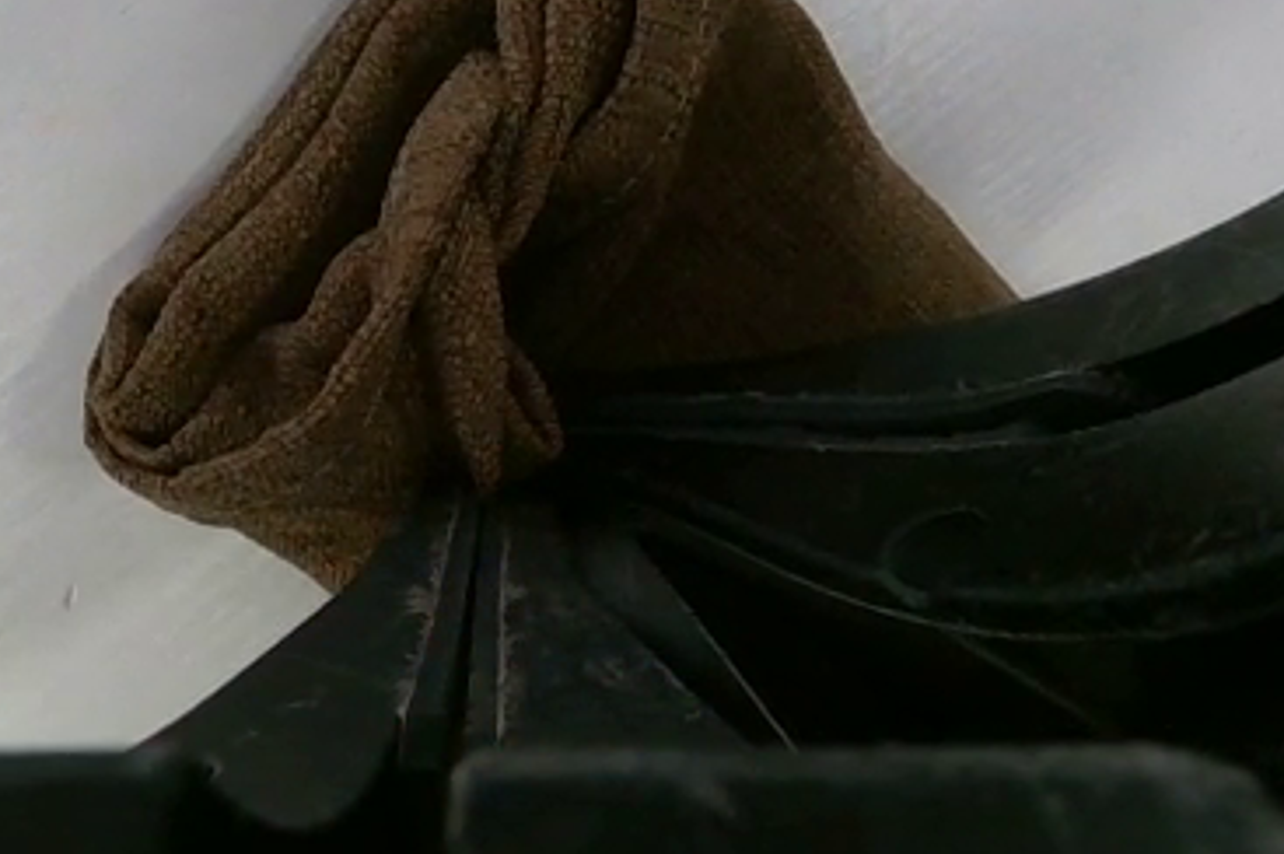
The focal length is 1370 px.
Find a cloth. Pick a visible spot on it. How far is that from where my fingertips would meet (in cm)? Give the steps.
Where the fingertips would meet: pixel (488, 501), depth ≈ 14.9 cm
Cloth: pixel (575, 148), depth ≈ 14.0 cm
Forward = object depth − fingertip depth = 14.0 − 14.9 = -0.9 cm
Right of the fingertips ≈ 0.9 cm
Down from the fingertips ≈ -3.7 cm
Distance = √(forward² + right² + down²) = √((-0.9)² + 0.9² + (-3.7)²) = 3.9 cm
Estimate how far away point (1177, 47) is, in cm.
19.3
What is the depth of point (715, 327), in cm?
15.8
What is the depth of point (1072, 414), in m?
0.103
